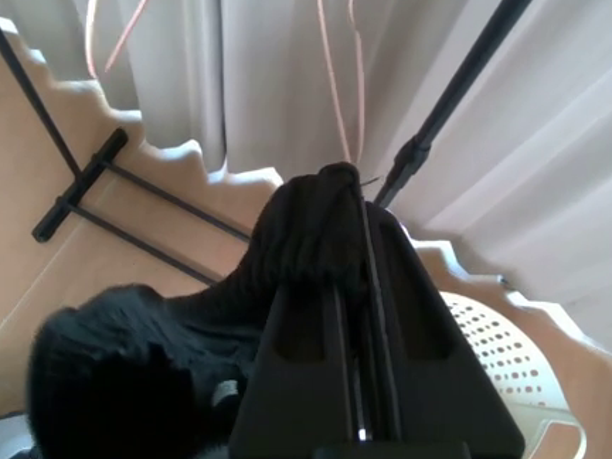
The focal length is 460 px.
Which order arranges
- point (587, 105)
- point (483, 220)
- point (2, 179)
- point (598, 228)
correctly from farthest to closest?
point (2, 179), point (483, 220), point (598, 228), point (587, 105)

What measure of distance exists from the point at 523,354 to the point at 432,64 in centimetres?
70.9

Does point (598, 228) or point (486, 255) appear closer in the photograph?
point (598, 228)

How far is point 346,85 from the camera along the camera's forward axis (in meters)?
0.950

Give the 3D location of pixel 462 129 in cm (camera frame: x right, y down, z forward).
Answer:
(31.4, -19.9, 91.5)

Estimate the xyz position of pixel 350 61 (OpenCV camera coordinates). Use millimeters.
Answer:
(87, -321, 883)

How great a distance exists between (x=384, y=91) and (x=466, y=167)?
245 mm

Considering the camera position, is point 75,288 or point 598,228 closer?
point 598,228

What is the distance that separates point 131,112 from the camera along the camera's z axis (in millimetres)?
1454

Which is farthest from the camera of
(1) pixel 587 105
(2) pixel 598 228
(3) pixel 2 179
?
(3) pixel 2 179

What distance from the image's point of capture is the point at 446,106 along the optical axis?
46.4 centimetres

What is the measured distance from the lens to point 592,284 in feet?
3.598

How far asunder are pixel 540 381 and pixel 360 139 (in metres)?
0.691

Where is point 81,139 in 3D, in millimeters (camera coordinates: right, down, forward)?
(-686, -275, 1415)

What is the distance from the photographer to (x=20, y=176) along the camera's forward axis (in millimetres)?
1342

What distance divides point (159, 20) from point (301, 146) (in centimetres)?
42.0

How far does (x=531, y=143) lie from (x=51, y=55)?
1.296 meters

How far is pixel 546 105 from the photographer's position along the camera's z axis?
29.11 inches

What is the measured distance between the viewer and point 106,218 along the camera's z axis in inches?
52.53

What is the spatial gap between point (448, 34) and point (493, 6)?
77 mm

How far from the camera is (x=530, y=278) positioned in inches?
47.63

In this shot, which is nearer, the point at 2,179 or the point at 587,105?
the point at 587,105

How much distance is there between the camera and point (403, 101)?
871mm
